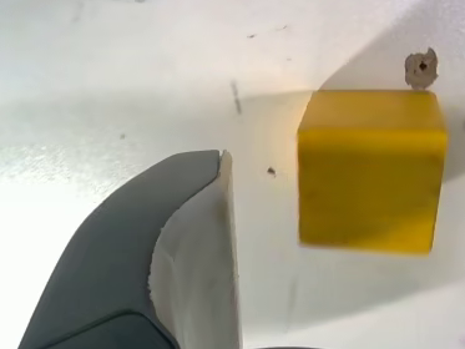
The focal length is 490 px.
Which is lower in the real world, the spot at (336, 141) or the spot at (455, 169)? The spot at (455, 169).
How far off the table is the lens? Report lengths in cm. 17.1 cm.
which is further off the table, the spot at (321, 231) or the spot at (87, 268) The spot at (87, 268).
